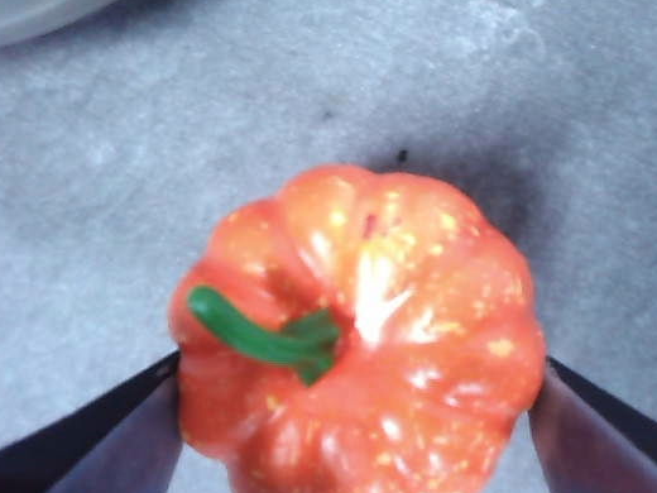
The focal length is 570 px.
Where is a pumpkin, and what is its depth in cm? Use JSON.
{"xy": [374, 346], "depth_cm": 10.0}
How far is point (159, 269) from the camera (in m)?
0.167
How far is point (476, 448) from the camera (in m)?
0.090
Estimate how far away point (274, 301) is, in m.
0.103
